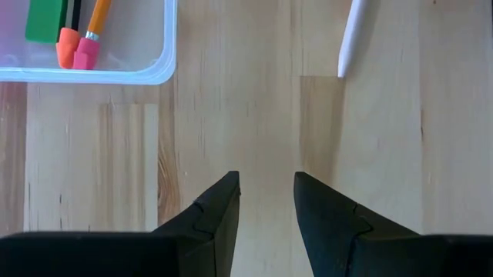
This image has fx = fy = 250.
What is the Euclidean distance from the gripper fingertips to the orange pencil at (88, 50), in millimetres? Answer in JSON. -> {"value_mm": 142}
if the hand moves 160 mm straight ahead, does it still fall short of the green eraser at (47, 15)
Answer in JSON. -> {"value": false}
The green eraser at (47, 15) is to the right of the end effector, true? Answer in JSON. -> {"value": false}
